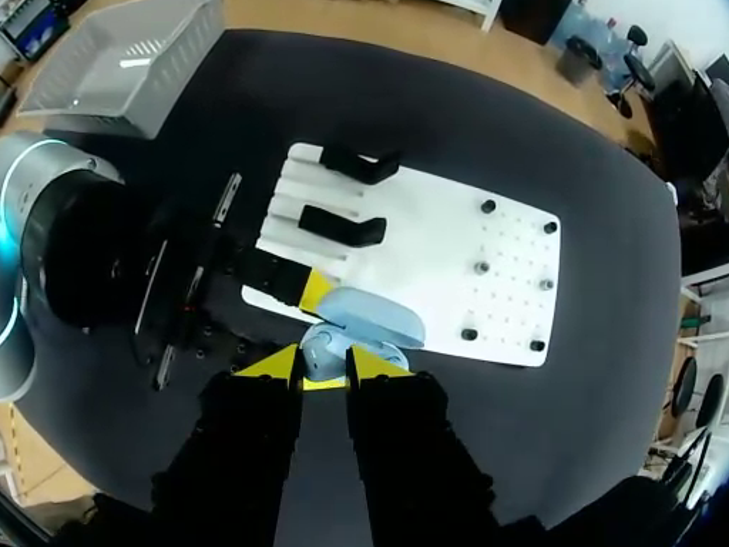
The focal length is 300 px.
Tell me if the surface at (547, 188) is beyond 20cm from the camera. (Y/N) Y
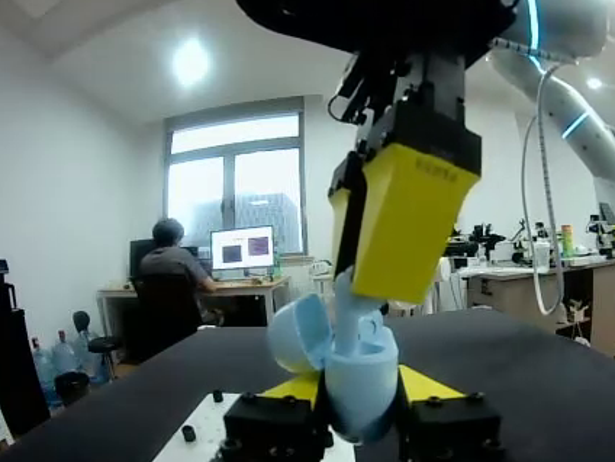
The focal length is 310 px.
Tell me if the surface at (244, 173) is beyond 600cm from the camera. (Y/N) N
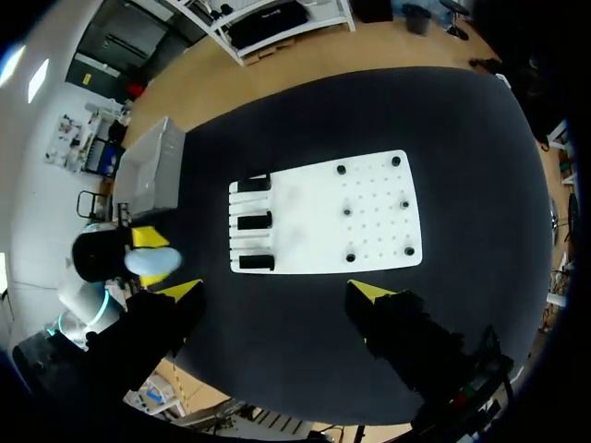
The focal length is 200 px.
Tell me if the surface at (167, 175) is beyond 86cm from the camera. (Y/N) N
